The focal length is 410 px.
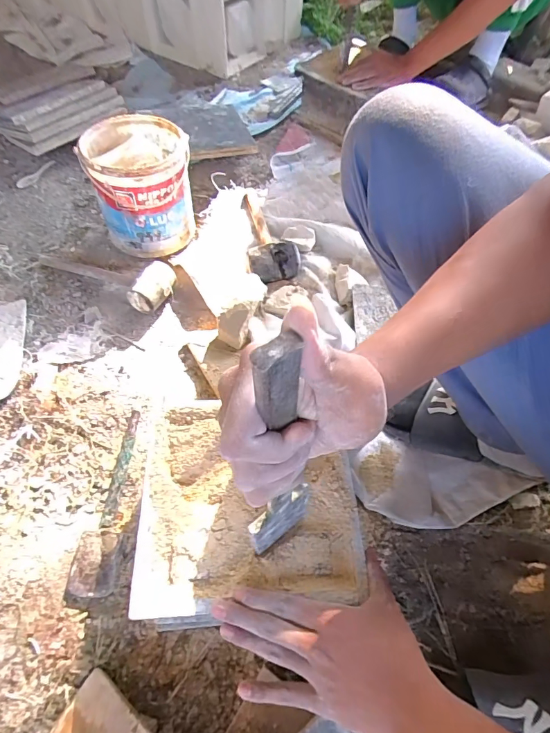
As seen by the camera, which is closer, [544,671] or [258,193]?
[544,671]

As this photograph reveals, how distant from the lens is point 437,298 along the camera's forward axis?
27.9cm

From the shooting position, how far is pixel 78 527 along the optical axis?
54.5 centimetres

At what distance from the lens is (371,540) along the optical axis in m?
0.543

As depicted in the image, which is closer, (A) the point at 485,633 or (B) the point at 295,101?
(A) the point at 485,633

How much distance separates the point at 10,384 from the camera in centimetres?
65.9

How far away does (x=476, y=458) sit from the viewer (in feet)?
1.923

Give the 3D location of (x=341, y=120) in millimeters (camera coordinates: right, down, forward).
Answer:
(171, -637, 1057)

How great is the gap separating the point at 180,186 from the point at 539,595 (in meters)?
0.825

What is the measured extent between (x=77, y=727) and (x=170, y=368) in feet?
1.489

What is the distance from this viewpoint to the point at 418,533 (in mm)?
552

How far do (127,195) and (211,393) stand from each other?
37.2cm

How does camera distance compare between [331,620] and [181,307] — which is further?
[181,307]

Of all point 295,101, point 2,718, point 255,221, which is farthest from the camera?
point 295,101

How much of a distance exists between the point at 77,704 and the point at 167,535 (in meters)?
0.211

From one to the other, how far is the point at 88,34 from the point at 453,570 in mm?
1769

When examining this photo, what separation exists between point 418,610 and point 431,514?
0.384 ft

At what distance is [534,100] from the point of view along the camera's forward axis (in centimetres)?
119.2

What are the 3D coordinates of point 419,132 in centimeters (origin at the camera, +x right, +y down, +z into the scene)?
(12.3, -19.8, 34.7)

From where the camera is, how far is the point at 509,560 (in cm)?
53.1

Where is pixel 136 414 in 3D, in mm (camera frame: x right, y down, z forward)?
(-207, 72, 609)

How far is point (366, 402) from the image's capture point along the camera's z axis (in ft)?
0.636

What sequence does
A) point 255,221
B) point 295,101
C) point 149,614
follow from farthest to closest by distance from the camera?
point 295,101
point 255,221
point 149,614
